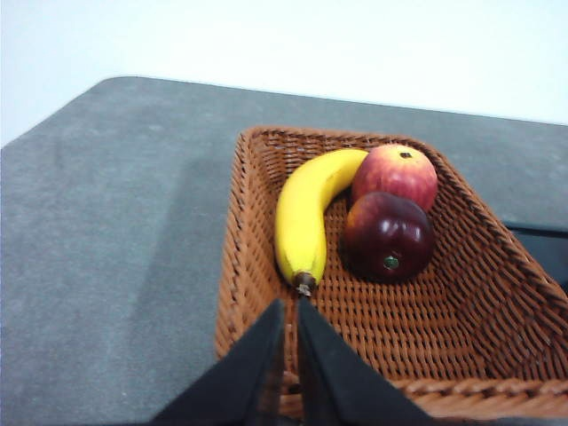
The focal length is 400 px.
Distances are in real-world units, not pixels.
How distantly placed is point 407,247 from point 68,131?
41.3 centimetres

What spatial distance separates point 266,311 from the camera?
113 millimetres

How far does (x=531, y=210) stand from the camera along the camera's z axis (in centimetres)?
44.8

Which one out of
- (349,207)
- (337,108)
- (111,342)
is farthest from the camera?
(337,108)

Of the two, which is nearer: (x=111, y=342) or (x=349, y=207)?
(x=111, y=342)

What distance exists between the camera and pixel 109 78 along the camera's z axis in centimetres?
66.0

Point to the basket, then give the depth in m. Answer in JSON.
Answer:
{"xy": [244, 266], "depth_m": 0.221}

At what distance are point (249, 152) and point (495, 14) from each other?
0.54 metres

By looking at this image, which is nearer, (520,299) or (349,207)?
(520,299)

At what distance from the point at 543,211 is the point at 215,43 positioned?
1.759 ft

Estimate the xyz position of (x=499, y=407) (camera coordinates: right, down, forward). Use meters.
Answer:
(0.087, 0.081, 0.169)

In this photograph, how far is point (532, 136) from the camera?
2.181 ft

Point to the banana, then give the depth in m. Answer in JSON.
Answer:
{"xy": [306, 217], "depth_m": 0.288}

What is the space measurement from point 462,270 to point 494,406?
13.8 cm

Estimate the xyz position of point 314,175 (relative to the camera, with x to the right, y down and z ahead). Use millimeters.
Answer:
(20, -32, 341)

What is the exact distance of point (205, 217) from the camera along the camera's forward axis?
1.185ft

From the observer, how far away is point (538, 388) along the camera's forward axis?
0.18 meters

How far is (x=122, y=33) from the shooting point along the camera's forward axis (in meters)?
0.65

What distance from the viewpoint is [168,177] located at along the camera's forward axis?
1.363ft
